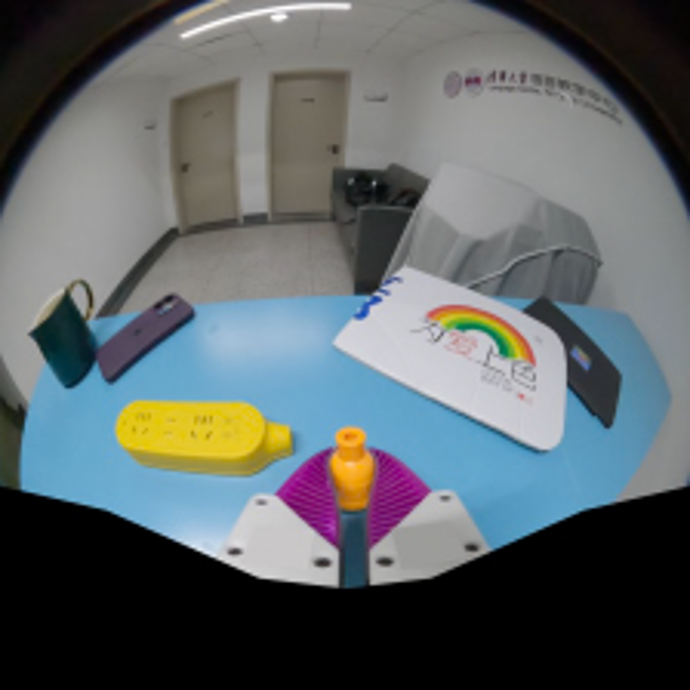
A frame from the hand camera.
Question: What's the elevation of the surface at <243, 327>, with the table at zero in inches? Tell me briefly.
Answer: It's 0.0 in up.

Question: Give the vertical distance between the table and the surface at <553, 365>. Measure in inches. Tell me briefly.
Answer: It's 0.7 in up.

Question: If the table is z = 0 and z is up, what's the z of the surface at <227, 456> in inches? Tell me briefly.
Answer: It's 1.3 in up.

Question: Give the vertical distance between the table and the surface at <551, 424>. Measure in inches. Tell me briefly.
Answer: Its height is 0.7 in.

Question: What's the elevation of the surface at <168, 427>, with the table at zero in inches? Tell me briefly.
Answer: It's 1.3 in up.

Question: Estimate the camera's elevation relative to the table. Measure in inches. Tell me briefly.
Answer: The camera is at 8.5 in.

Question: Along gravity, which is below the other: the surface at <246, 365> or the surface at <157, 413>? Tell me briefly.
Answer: The surface at <246, 365> is lower.

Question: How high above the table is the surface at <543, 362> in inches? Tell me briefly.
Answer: It's 0.7 in up.

